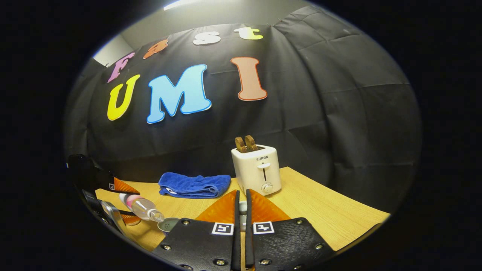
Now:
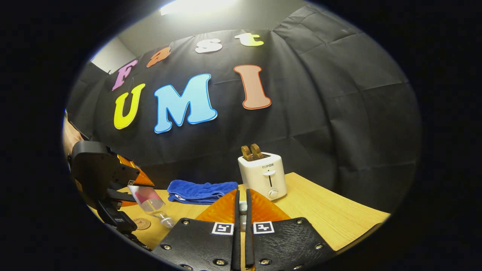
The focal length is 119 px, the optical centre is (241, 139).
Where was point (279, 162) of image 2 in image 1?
[274, 154]
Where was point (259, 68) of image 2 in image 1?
[256, 61]
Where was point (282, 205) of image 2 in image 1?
[277, 201]
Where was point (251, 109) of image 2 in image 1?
[247, 100]
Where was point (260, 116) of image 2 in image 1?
[255, 108]
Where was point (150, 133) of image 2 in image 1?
[143, 123]
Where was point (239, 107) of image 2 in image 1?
[234, 98]
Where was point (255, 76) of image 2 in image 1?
[252, 69]
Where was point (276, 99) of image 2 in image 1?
[272, 92]
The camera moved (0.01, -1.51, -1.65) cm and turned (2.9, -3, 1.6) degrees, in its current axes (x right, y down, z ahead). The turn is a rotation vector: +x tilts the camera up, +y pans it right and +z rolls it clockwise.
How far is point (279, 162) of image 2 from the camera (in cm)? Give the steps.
Match in image 1: (274, 154)
Lens distortion: small
Corrected for the turn = (274, 154) rotated by (-2.9, 3, -1.6) degrees = (282, 159)
Shift in x = 282 - 279 = 3 px, too small to triangulate
Depth ≈ 34.7 cm
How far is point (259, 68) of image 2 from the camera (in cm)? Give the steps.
Match in image 1: (256, 61)
Lens distortion: too large to triangulate
Depth ≈ 61.1 cm
